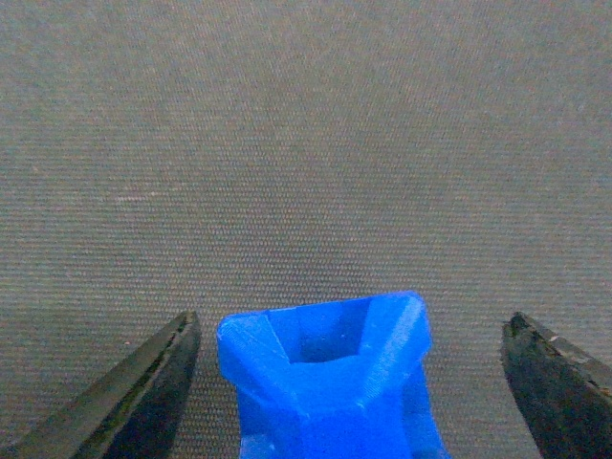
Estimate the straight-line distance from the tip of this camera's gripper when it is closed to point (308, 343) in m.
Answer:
0.01

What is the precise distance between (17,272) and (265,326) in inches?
5.27

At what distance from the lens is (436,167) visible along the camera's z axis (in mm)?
167

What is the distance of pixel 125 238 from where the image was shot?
6.32 inches

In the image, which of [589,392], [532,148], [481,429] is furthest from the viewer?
[532,148]

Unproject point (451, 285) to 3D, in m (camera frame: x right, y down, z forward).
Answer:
(0.056, 0.019, 0.155)

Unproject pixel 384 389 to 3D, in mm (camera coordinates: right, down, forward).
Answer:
(13, 28, 69)

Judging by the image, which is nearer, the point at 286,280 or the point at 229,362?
the point at 229,362

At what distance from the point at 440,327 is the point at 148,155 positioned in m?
0.14

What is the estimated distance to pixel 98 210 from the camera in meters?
0.16

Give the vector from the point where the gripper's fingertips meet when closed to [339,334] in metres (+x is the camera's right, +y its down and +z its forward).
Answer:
(-0.002, 0.000, -0.010)

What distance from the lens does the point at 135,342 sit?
151 mm

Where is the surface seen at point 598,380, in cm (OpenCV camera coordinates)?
(5.6, 2.8, 7.4)

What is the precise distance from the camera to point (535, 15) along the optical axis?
18.6 centimetres

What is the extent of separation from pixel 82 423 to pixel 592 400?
91mm

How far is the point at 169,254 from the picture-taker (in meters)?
0.16

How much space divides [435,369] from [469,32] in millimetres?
157

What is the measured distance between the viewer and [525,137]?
0.17 metres

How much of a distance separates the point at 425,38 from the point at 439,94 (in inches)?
1.21

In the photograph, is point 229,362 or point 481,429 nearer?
point 229,362

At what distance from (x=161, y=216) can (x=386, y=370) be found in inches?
4.91

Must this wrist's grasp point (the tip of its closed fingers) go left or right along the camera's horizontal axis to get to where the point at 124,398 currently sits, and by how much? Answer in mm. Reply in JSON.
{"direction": "left", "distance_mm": 43}

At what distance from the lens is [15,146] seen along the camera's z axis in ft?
0.56

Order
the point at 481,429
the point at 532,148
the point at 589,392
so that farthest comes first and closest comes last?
the point at 532,148, the point at 481,429, the point at 589,392

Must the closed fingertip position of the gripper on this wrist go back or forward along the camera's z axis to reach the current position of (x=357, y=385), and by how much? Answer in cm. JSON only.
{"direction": "back", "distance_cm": 3.3}

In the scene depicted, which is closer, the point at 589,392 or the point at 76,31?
the point at 589,392

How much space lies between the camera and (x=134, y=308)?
0.15m
